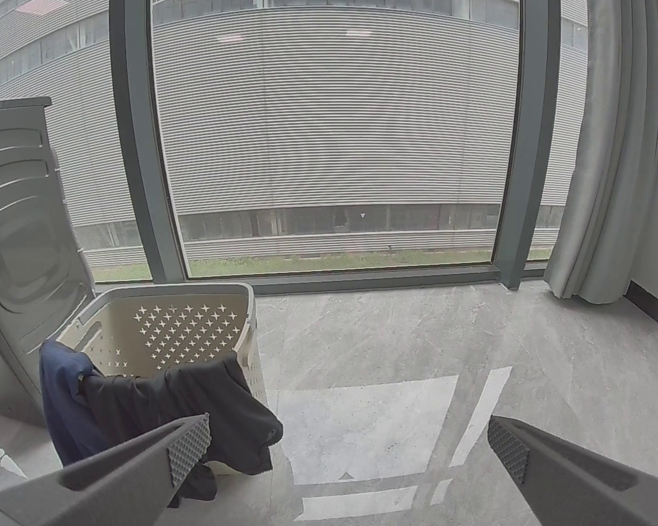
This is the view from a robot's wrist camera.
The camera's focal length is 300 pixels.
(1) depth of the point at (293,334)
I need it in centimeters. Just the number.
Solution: 100.8
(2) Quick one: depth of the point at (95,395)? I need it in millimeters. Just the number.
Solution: 389
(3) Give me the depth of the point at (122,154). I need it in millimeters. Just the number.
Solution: 882
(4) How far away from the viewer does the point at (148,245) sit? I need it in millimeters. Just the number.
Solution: 1036
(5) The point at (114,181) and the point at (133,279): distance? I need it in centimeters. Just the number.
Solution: 45.6
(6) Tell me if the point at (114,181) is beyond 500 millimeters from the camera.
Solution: yes
